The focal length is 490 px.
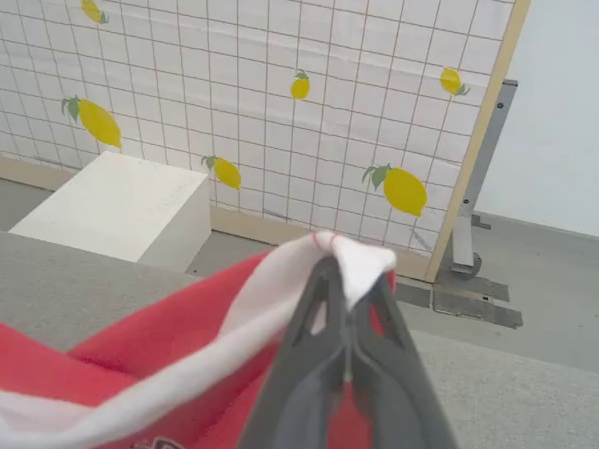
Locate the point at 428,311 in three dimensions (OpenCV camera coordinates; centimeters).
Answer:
(24.2, 16.3, 91.0)

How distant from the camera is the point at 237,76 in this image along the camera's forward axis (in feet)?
2.694

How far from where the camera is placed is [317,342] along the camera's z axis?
0.264ft

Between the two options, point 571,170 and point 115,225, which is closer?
point 115,225

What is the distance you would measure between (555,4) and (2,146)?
1102mm

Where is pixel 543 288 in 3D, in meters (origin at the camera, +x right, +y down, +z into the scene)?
(0.493, 0.130, 0.969)

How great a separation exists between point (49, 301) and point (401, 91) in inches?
22.31

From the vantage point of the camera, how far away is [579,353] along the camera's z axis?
846 millimetres

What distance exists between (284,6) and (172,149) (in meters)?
0.357

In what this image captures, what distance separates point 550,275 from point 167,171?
801 mm

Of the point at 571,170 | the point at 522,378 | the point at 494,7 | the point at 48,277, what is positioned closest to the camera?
the point at 522,378

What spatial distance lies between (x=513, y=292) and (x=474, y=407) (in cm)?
66.5

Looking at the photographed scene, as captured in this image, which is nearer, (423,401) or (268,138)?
(423,401)

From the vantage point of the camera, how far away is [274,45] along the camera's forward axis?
0.773 m

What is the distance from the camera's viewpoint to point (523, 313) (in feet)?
3.005

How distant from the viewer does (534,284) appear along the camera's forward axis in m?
0.972

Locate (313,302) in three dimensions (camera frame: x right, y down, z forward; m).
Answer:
(0.003, 0.015, 0.093)

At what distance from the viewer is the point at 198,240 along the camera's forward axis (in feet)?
3.268

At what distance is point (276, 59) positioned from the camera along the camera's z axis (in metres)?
0.784

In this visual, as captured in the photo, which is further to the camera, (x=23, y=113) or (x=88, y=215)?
(x=23, y=113)

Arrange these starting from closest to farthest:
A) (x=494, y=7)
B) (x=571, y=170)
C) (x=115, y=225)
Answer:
(x=494, y=7), (x=115, y=225), (x=571, y=170)

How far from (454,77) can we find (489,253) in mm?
459

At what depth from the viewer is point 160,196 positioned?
2.943ft
